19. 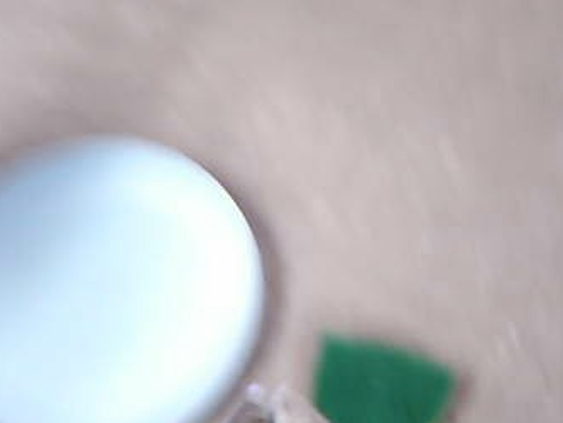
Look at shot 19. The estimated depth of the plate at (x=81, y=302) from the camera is 17.3 inches.
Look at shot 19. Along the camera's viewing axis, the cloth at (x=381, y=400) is 13.9 inches out.
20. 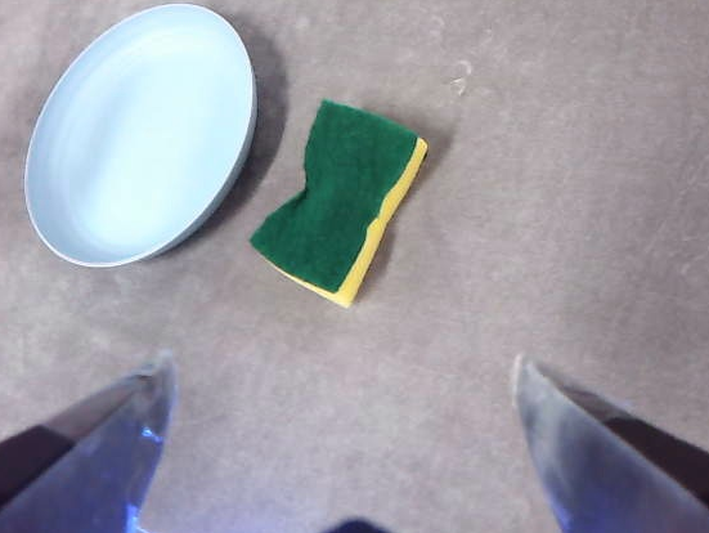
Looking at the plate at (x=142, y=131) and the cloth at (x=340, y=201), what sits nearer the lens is the cloth.
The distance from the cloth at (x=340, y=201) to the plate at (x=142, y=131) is 8.0 inches.
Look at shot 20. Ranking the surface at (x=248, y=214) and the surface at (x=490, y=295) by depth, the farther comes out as the surface at (x=248, y=214).
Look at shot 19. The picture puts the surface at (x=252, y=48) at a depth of 21.5 inches.
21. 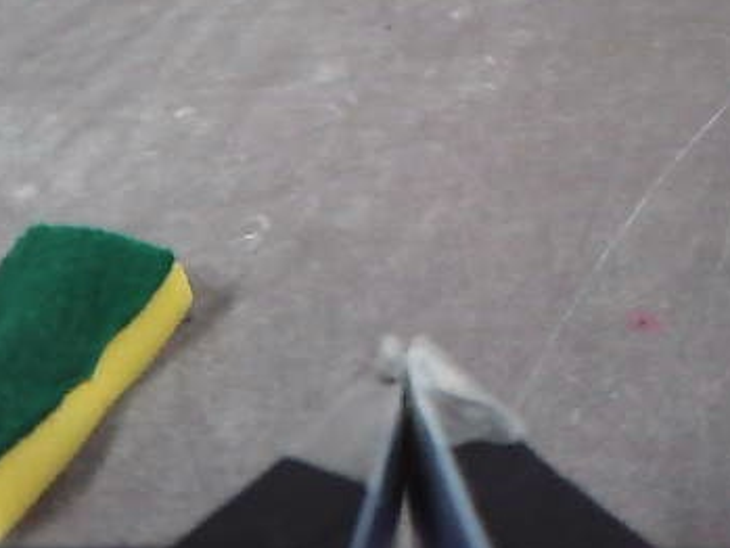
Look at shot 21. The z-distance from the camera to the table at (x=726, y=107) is 15.1 inches.
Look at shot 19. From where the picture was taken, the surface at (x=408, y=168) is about 18.5 inches away.
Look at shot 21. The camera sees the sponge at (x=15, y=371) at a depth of 11.6 inches.
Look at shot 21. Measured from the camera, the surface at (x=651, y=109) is 15.6 inches away.
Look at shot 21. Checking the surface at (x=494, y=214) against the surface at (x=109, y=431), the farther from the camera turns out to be the surface at (x=494, y=214).
